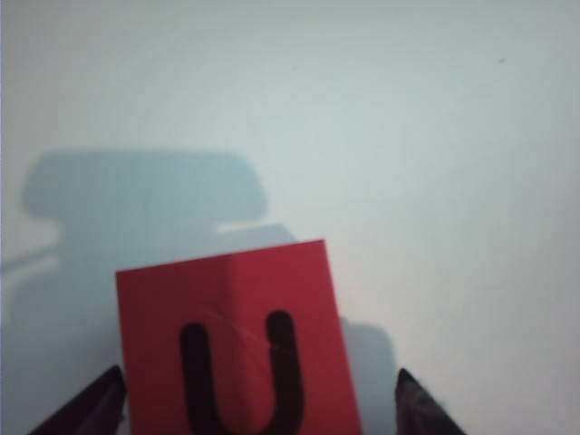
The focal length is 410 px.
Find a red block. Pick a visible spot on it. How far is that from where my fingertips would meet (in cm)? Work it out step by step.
Where the fingertips would meet: at (257, 383), depth ≈ 9.5 cm
Red block: at (234, 346), depth ≈ 9.6 cm
Forward = object depth - fingertip depth = 9.6 - 9.5 = 0.1 cm
Right of the fingertips ≈ -0.6 cm
Down from the fingertips ≈ -0.8 cm
Distance = √(forward² + right² + down²) = √(0.1² + (-0.6)² + (-0.8)²) = 1.0 cm
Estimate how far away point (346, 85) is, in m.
0.163
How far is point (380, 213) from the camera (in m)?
0.154
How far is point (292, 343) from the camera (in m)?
0.096
